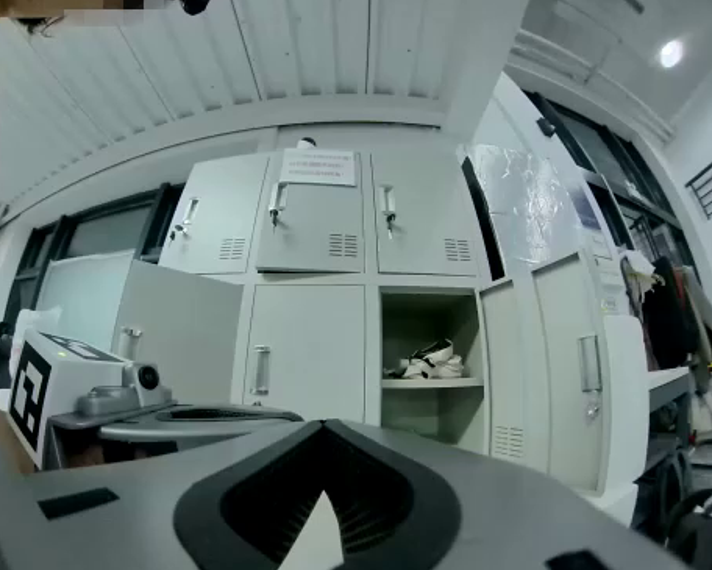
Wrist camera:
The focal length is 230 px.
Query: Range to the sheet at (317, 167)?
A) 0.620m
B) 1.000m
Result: A
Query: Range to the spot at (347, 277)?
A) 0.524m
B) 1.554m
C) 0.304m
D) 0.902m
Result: A
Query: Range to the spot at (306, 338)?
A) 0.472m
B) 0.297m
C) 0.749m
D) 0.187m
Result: A
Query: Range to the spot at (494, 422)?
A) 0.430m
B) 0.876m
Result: A
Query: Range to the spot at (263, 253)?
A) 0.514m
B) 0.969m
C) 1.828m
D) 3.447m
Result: A
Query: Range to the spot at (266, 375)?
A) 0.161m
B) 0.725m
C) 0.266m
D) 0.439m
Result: D
